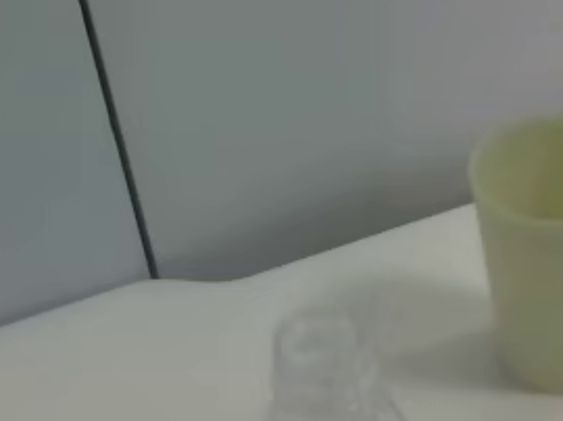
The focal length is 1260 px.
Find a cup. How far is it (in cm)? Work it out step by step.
Position in the image: (557, 182)
Opposite edges: (560, 117), (560, 392)
Size in pixels = 392 − 117 = 275 px
True size ≈ 10.8 cm
Distance from the camera = focal length × true size ÷ size in pixels = 1260 × 10.8 ÷ 275 = 49.5 cm
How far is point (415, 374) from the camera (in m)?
0.527
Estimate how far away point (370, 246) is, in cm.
61.0
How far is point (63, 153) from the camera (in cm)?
59.2
